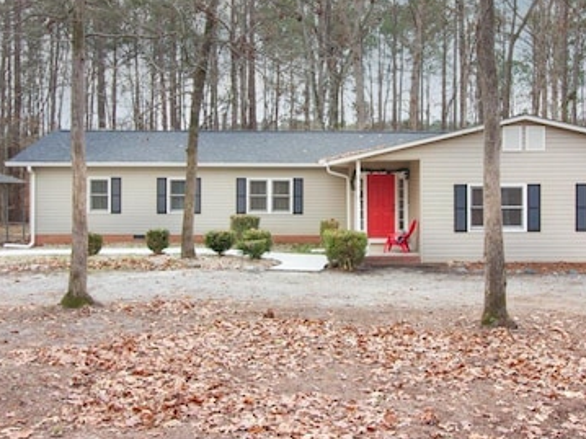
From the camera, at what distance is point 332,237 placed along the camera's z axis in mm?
14656

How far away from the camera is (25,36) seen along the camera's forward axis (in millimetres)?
9452

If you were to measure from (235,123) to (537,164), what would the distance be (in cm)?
1953

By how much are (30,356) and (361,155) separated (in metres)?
10.9

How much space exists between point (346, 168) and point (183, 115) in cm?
1400

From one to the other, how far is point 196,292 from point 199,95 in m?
5.26

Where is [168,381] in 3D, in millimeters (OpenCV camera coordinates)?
(-1048, 1366, 5652)

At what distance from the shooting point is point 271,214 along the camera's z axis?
2111 centimetres

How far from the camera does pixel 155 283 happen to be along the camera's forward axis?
1227 cm

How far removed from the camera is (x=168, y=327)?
8.09 metres

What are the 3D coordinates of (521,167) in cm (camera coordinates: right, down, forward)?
(560, -128, 1536)

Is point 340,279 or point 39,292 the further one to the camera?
point 340,279

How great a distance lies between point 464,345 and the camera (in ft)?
23.3

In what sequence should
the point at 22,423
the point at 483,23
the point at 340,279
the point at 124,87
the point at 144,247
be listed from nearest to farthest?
the point at 22,423 → the point at 483,23 → the point at 340,279 → the point at 144,247 → the point at 124,87

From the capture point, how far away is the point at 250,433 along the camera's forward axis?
4.48 meters

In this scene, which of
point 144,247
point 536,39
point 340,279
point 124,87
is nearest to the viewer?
point 340,279

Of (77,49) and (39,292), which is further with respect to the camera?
(39,292)

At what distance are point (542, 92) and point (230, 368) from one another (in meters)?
25.2

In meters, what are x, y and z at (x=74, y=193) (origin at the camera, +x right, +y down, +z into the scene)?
(-3.02, -0.38, 9.09)

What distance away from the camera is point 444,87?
106ft

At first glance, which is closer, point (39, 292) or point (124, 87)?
point (39, 292)

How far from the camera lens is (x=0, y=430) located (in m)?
4.42

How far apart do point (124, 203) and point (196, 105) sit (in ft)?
24.9
